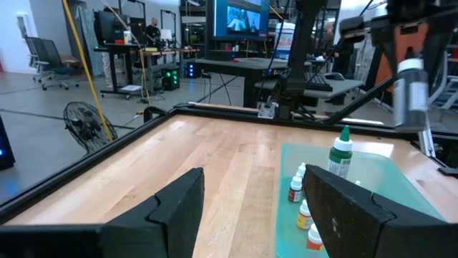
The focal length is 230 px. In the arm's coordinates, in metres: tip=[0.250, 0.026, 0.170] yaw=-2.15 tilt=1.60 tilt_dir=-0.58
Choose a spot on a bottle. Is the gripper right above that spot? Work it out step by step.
Bottle: at (411, 94)
Going straight down, the gripper lands: below the image
Gap right in the image ≈ 0.230 m
Gap up in the image ≈ 0.210 m
Image right, in the arm's axes = (cos(yaw), sin(yaw)) = (cos(-2.15), sin(-2.15)) = (-0.547, -0.837)
Image up, in the arm's axes = (-sin(yaw), cos(yaw)) = (0.837, -0.547)
Move = gap right × image right + gap up × image up = 0.230 × (-0.547, -0.837) + 0.210 × (0.837, -0.547) = (0.050, -0.307) m
New position = tip + move = (0.250, 0.026) + (0.050, -0.307) = (0.300, -0.281) m
Length of the move = √(0.050² + (-0.307)²) = 0.311 m
Lined up (within 0.02 m)? 0.311 ≥ 0.02, so no
